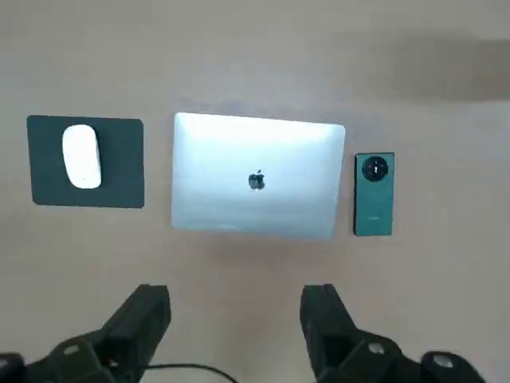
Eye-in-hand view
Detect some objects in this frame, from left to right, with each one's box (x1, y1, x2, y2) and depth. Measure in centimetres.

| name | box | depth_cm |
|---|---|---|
| dark mouse pad | [27, 116, 144, 208] | 55.6 |
| white computer mouse | [62, 124, 101, 189] | 53.1 |
| silver laptop | [171, 113, 345, 239] | 55.8 |
| green smartphone | [354, 152, 394, 236] | 56.5 |

